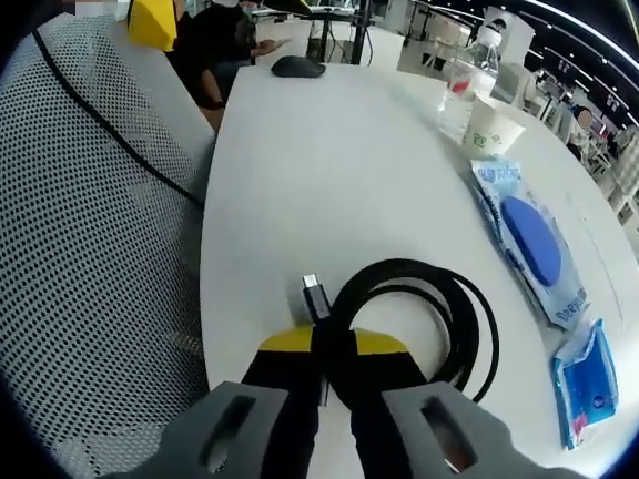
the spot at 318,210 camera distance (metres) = 0.18
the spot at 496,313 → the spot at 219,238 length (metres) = 0.22
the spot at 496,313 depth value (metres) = 0.14
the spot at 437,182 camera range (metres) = 0.21
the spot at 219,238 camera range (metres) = 0.16
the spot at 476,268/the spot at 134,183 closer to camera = spot at 134,183
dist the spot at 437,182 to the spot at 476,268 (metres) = 0.10
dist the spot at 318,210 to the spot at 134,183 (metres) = 0.14
